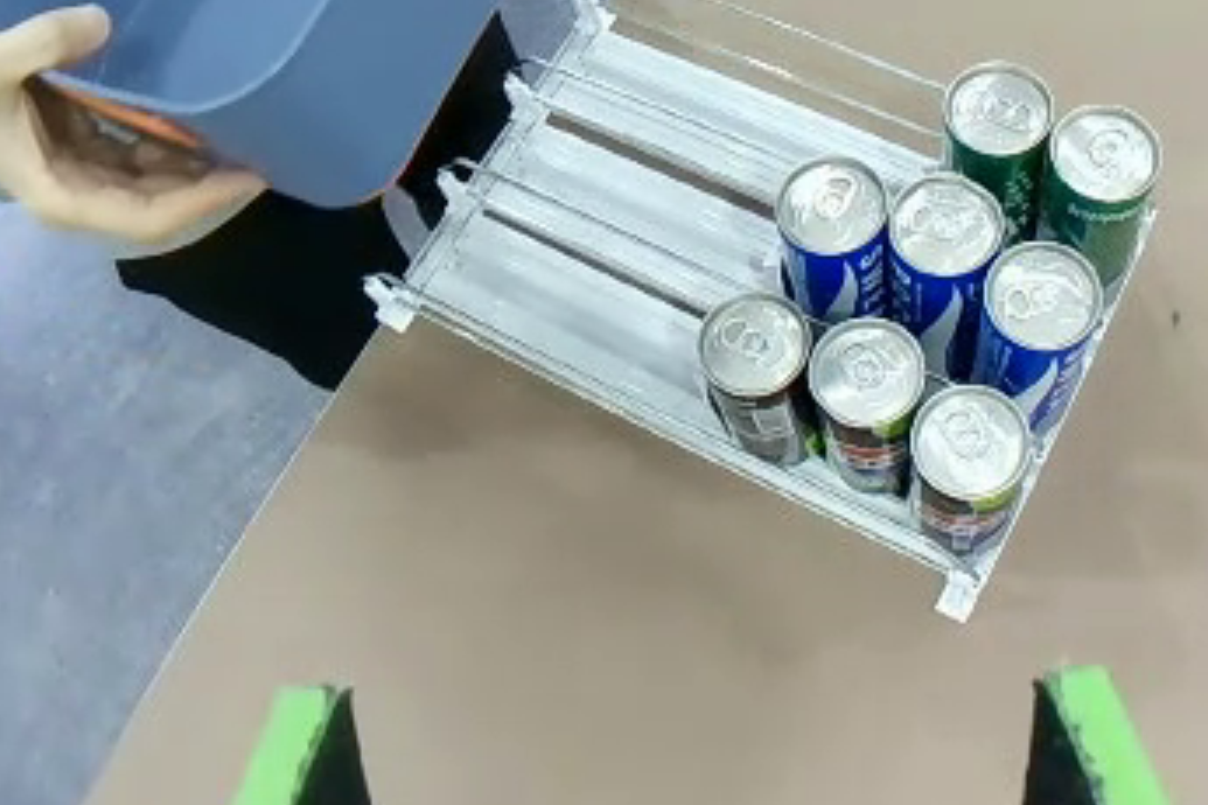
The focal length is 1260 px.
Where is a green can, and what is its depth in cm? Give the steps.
Position in the image: (1101, 176)
Edges: (1045, 179), (1146, 209)
Apparent span = √((1146 - 1045)² + (209 - 179)²) = 105 px
Actual span ≈ 4.9 cm
Depth = focal length × actual span / apparent span = 1260 × 4.9 / 105 = 58.8 cm
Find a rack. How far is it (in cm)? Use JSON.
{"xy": [579, 257], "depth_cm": 72.7}
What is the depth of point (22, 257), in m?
1.892
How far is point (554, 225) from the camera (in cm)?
73.7
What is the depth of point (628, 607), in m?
0.646
